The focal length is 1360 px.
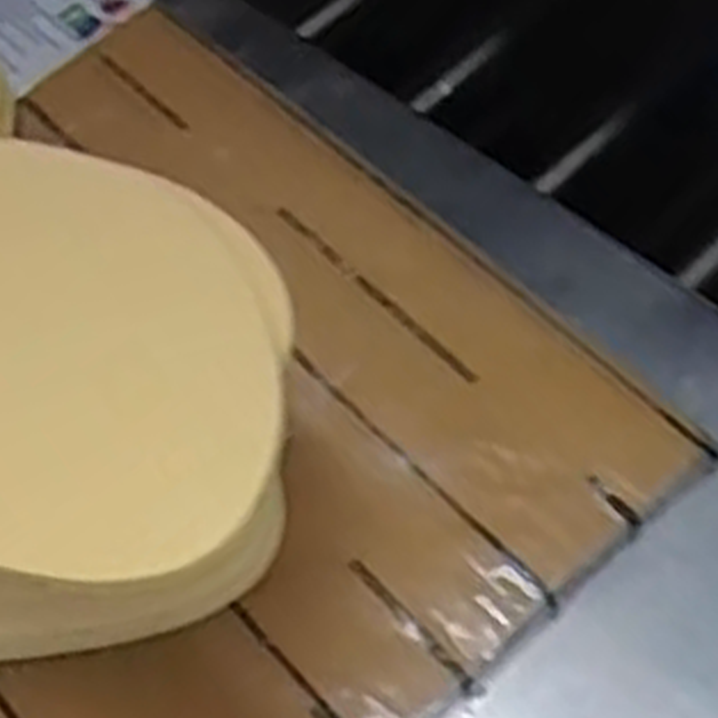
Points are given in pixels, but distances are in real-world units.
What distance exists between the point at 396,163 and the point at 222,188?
0.06m

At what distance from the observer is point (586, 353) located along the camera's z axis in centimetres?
39.1

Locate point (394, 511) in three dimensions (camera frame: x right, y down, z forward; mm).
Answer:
(9, 41, 367)

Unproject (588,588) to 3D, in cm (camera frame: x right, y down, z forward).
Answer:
(6.0, 6.0, 35.8)

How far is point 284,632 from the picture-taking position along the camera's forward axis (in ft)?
1.16

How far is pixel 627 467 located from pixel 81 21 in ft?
0.85

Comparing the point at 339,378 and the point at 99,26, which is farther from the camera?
the point at 99,26

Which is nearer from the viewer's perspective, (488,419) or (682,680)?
(682,680)

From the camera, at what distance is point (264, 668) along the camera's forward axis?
34.9 centimetres

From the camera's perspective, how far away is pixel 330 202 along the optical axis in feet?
1.41

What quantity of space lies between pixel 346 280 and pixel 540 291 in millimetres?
59

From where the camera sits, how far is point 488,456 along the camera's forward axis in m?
0.37

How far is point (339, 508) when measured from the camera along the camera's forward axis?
36.7 cm

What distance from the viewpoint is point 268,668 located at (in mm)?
349

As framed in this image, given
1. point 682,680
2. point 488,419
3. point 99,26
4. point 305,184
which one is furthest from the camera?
point 99,26

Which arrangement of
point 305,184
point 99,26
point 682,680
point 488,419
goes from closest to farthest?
1. point 682,680
2. point 488,419
3. point 305,184
4. point 99,26

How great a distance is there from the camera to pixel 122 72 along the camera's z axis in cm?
47.6

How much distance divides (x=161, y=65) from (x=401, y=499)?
0.638 ft

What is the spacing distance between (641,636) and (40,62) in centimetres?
28.9

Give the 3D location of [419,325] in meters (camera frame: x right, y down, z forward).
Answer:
(0.018, -0.010, 0.402)

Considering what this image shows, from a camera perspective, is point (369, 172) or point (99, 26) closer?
point (369, 172)

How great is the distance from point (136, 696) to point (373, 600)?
6.6 centimetres

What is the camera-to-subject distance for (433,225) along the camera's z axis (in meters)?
0.42
